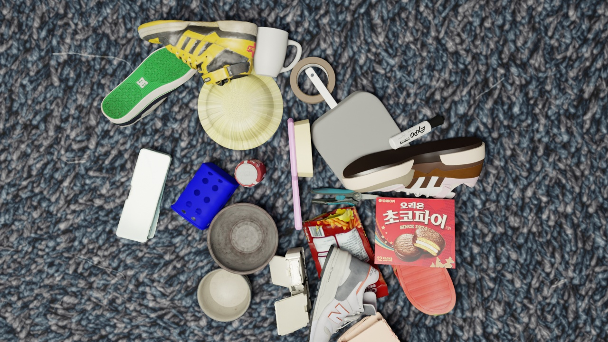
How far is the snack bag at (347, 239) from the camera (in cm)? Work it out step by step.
Opposite edges: (341, 207), (378, 298)
True size ≈ 20.5 cm
Size in pixels = √((378 - 341)² + (298 - 207)²) = 98 px
Focal length ≈ 440 px
Distance = focal length × true size / size in pixels = 440 × 20.5 / 98 = 92.0 cm
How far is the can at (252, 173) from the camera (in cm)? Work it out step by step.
Opposite edges: (234, 172), (266, 172)
True size ≈ 6.6 cm
Size in pixels = 266 - 234 = 32 px
Distance = focal length × true size / size in pixels = 440 × 6.6 / 32 = 90.8 cm
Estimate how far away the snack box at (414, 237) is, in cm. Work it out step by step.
Opposite edges: (375, 233), (454, 233)
True size ≈ 16.0 cm
Size in pixels = 454 - 375 = 79 px
Distance = focal length × true size / size in pixels = 440 × 16.0 / 79 = 89.1 cm
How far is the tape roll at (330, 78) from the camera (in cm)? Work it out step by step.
Opposite edges: (312, 56), (312, 104)
True size ≈ 9.9 cm
Size in pixels = 104 - 56 = 48 px
Distance = focal length × true size / size in pixels = 440 × 9.9 / 48 = 90.8 cm
